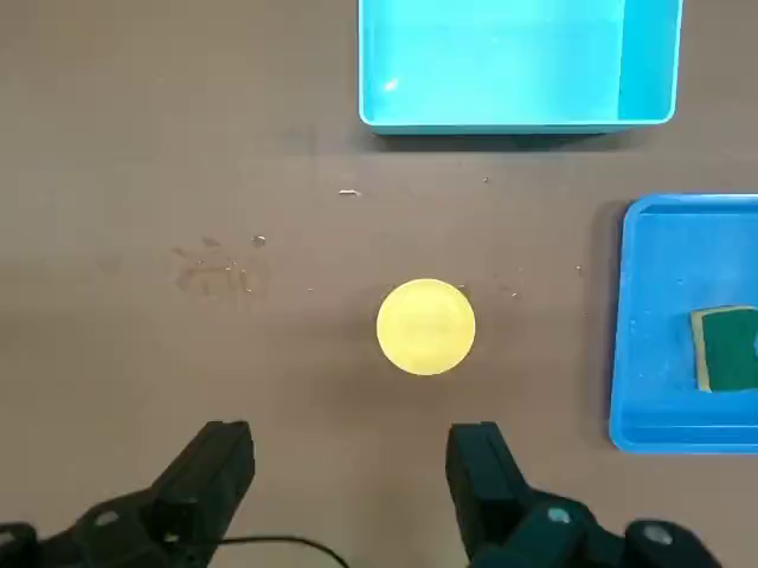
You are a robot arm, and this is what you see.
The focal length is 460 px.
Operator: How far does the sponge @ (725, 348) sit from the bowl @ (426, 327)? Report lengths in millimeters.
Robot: 374 millimetres
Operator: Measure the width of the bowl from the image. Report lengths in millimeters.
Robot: 120 millimetres
